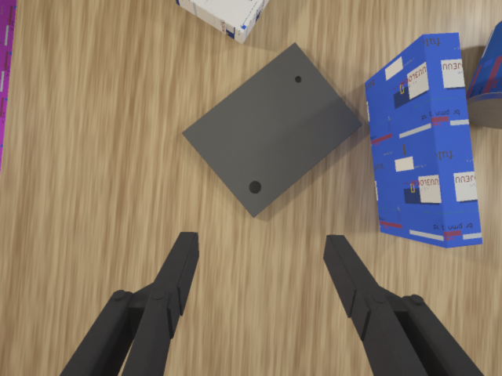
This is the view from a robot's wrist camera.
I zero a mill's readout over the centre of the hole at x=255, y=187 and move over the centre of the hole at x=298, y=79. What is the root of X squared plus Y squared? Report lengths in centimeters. Roughly 13.7 cm
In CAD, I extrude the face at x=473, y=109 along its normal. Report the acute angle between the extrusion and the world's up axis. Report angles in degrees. Roughly 90°
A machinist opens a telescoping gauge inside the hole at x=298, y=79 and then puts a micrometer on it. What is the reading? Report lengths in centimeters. Roughly 0.8 cm
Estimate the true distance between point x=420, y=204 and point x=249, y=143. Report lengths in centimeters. Roughly 18.3 cm
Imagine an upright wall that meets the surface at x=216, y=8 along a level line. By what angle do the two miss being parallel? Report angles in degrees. Roughly 90°
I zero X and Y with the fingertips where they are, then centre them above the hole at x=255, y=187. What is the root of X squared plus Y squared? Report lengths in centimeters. Roughly 4.0 cm
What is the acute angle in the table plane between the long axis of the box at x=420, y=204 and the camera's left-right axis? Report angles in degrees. Roughly 84°
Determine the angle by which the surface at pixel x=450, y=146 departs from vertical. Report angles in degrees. Roughly 90°
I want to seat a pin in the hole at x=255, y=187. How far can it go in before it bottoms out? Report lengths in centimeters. Roughly 0.8 cm
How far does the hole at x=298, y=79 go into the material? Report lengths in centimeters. Roughly 0.4 cm
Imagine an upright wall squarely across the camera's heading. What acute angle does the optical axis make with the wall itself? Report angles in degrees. Roughly 5°
